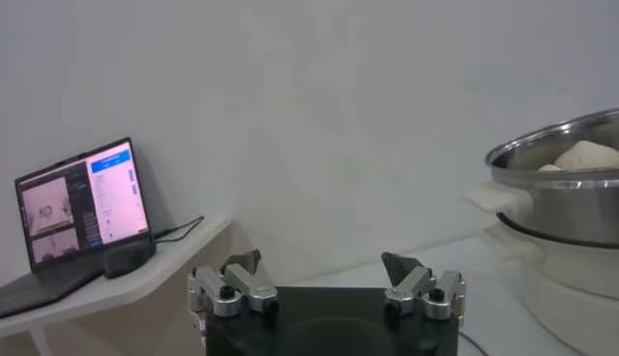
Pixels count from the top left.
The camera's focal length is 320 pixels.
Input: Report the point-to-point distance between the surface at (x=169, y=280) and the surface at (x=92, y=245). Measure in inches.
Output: 7.8 inches
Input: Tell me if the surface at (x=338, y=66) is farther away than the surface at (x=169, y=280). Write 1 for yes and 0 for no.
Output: 0
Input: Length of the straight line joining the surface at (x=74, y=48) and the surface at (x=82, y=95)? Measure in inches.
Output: 4.2 inches
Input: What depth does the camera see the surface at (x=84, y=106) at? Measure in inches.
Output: 30.5 inches
